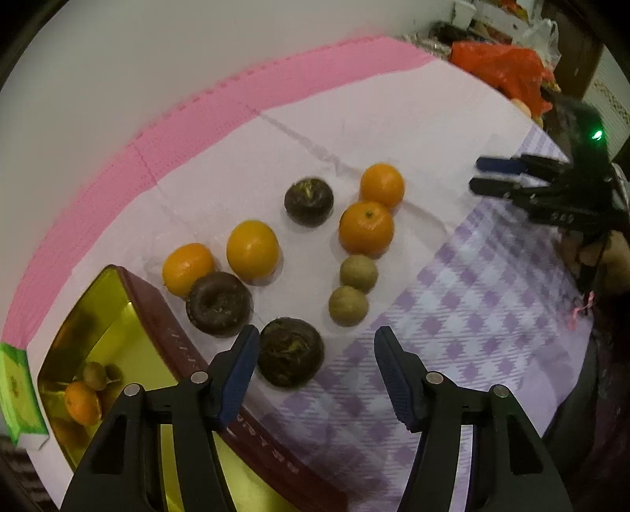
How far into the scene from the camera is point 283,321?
143mm

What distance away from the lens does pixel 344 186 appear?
20.6 centimetres

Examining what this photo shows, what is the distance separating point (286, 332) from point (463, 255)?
0.153 metres

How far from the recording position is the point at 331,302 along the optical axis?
15.4 centimetres

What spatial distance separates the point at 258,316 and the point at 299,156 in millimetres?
157

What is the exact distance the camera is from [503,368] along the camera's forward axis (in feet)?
0.442

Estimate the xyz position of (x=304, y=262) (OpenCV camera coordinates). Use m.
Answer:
(-0.007, -0.002, 0.181)

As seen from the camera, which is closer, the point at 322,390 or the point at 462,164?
the point at 322,390

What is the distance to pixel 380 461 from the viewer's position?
0.397ft

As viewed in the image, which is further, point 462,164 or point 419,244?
point 462,164

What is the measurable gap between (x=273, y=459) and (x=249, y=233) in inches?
5.59

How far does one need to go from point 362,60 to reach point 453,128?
0.742ft

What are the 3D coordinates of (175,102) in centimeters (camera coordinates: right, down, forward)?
(-21.9, -25.7, 26.8)

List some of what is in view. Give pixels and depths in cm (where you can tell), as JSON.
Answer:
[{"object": "red tin", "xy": [158, 311], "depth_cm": 14.3}, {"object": "dark brown fruit", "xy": [290, 353], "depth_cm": 13.3}, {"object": "orange", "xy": [82, 403]}, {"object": "cloth", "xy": [453, 299], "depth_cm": 16.3}]

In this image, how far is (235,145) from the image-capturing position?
235 millimetres

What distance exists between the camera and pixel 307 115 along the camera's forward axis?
251 mm

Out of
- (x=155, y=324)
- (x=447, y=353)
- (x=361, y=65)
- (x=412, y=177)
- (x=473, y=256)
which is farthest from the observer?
(x=361, y=65)

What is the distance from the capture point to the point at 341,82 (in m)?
0.285
